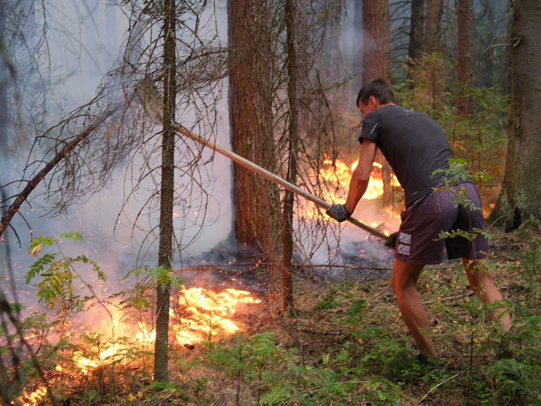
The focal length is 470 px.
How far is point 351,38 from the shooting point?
14348 millimetres

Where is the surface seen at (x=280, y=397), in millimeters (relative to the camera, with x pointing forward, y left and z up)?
(3238, -69, -1347)

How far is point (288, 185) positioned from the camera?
159 inches

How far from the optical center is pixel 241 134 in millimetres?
6615

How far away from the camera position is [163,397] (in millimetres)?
3263

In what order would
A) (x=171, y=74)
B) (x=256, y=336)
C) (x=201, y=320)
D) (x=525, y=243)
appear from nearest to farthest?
(x=256, y=336) → (x=171, y=74) → (x=201, y=320) → (x=525, y=243)

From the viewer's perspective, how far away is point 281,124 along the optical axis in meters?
4.89

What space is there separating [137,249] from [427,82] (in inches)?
289

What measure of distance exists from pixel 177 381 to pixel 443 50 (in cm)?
1296

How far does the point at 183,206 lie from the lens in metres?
3.72

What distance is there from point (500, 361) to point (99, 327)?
136 inches

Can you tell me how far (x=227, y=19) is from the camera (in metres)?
7.13

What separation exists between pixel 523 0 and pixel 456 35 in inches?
437

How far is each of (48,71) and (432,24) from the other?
10.9 m

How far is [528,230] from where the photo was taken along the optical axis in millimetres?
5993

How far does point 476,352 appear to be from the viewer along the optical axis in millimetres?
3614

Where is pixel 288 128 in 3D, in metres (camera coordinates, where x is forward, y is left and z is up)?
(4.74, -0.18, 0.75)

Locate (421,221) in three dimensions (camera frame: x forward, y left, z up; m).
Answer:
(3.49, -1.13, -0.14)

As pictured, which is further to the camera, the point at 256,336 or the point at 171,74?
the point at 171,74

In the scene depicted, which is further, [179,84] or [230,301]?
[230,301]

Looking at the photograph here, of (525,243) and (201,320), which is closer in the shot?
(201,320)

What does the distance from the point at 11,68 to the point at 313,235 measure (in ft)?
11.4

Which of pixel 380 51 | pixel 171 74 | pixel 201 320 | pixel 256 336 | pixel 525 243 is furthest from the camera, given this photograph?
pixel 380 51
